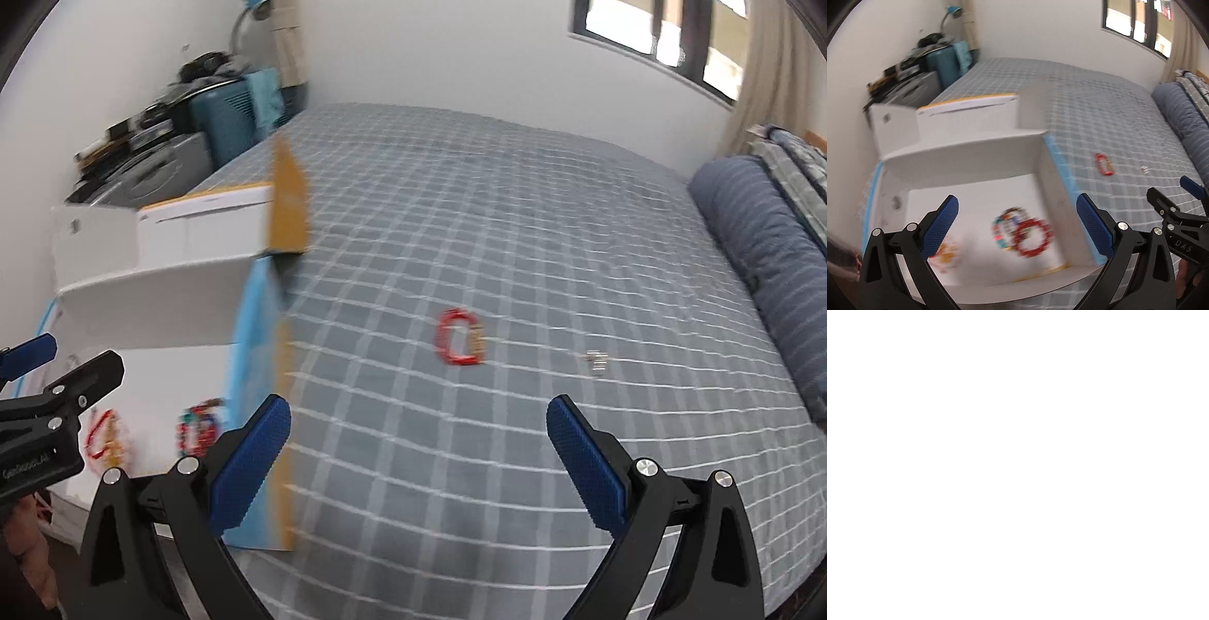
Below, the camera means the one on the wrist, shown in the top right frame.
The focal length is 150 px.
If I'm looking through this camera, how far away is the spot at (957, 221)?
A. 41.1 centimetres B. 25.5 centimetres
B.
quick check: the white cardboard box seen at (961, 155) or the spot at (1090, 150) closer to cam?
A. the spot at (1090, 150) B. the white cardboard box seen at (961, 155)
B.
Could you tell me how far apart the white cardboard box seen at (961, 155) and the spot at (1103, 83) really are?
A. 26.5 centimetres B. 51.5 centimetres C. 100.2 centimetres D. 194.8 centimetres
C.
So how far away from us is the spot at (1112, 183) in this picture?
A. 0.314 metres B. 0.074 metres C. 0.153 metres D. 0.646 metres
A.
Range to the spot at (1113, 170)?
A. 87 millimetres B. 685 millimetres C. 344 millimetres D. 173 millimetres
C.
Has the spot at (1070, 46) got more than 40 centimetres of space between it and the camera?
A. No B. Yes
B.
